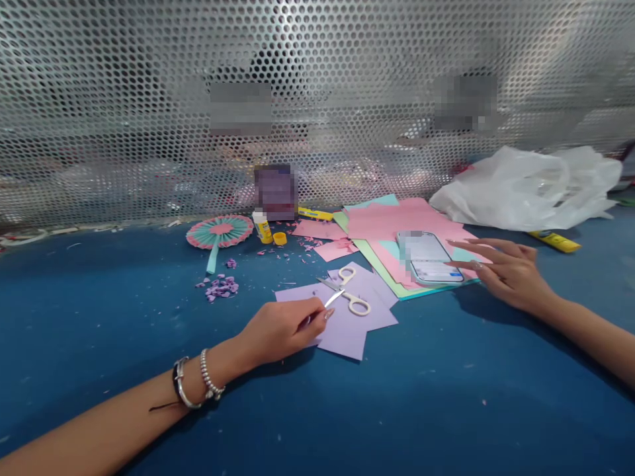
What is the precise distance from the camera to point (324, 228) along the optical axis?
467 millimetres

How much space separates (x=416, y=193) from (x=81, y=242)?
33.01 inches

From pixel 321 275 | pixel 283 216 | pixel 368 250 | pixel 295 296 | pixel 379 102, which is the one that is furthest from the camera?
pixel 379 102

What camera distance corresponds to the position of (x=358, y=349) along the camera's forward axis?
9.92 inches

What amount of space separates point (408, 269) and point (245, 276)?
0.28m

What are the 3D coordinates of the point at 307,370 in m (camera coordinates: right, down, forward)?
(-0.012, 0.201, 0.237)

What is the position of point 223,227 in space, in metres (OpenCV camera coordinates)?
(-0.212, -0.032, 0.459)

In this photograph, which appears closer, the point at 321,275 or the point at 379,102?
the point at 321,275

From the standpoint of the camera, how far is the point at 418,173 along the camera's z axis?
0.68 meters

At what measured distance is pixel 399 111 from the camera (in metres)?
1.14

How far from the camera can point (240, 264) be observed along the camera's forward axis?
15.05 inches

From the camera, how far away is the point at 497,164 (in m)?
0.41

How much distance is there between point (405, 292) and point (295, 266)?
18.8 centimetres

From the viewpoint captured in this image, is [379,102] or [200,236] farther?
[379,102]

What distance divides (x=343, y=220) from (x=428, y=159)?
22.65 inches

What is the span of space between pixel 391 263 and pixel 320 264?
0.413ft

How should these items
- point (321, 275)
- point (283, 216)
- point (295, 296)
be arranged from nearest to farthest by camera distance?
point (295, 296)
point (321, 275)
point (283, 216)

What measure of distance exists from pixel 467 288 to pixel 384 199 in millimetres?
327

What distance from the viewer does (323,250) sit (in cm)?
41.0

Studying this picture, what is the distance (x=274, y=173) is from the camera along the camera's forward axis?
43.9cm

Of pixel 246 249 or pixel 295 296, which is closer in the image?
pixel 295 296

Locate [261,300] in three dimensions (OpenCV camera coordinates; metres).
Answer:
(-0.086, 0.127, 0.315)

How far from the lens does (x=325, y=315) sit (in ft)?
0.78
